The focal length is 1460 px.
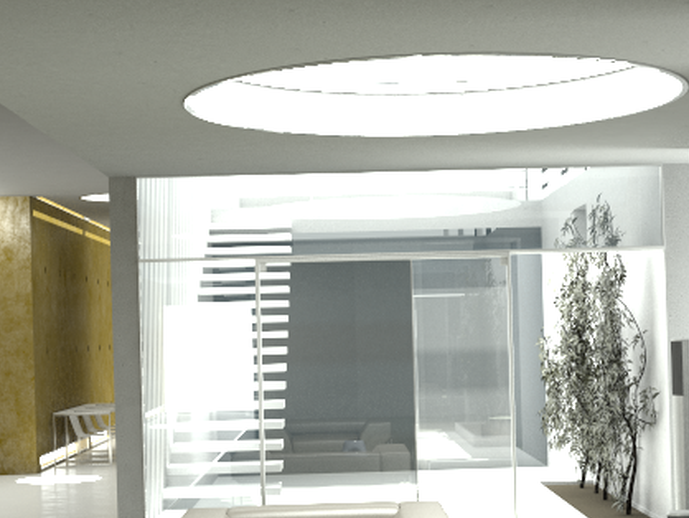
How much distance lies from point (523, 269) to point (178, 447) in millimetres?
7074

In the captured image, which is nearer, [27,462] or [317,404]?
[317,404]

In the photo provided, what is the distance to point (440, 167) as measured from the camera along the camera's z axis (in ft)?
33.5

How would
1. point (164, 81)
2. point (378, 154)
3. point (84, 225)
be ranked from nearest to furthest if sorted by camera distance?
point (164, 81) → point (378, 154) → point (84, 225)

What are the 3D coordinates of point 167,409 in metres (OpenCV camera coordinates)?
(-1.24, 1.06, 10.23)

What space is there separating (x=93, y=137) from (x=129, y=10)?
3.23m

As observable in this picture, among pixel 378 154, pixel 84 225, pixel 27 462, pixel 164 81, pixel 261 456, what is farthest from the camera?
pixel 84 225

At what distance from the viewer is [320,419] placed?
10195 millimetres

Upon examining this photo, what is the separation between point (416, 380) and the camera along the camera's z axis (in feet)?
33.5

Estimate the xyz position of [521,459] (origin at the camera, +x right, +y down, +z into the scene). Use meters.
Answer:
(1.99, 2.25, 16.32)

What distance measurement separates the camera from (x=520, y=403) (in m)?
16.3

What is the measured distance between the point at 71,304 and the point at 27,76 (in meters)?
13.9

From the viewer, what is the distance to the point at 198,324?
10.3 metres

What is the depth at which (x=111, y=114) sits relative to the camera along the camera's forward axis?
294 inches

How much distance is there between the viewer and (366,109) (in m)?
8.43

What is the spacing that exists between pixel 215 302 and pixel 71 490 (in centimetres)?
575

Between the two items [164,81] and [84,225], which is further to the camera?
[84,225]

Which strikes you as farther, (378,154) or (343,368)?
(343,368)

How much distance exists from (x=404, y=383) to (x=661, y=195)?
225 cm

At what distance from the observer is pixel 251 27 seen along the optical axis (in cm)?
544

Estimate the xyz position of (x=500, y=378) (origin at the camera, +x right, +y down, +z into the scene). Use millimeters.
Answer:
(1094, 840, 10212)

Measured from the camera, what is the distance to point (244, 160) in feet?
31.3

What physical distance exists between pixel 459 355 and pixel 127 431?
2.38m
